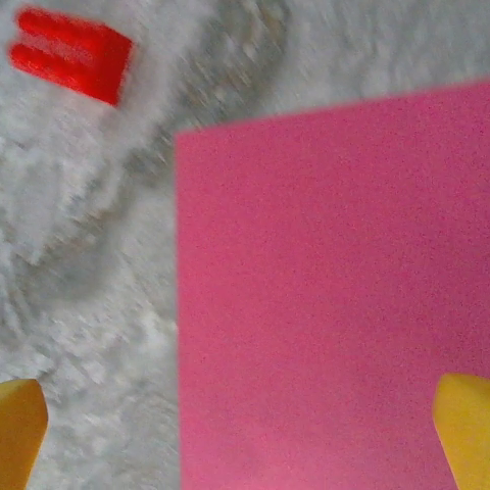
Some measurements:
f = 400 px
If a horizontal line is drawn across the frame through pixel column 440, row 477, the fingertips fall above it.
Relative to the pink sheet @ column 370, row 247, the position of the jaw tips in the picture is lower.
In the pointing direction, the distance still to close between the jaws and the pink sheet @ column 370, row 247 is 0.054 m.
